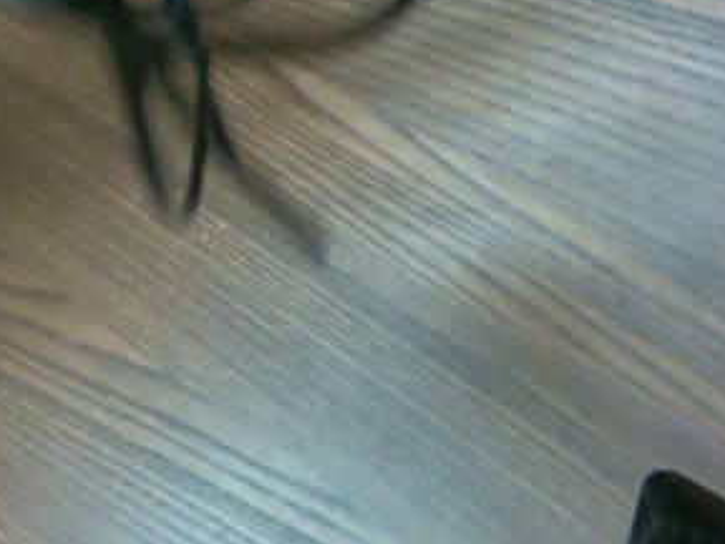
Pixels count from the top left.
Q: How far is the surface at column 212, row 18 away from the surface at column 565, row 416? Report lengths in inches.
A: 9.6
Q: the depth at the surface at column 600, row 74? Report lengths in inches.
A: 13.7
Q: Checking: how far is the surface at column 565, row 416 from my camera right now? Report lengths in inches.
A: 14.4
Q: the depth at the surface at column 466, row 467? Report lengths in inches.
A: 14.8
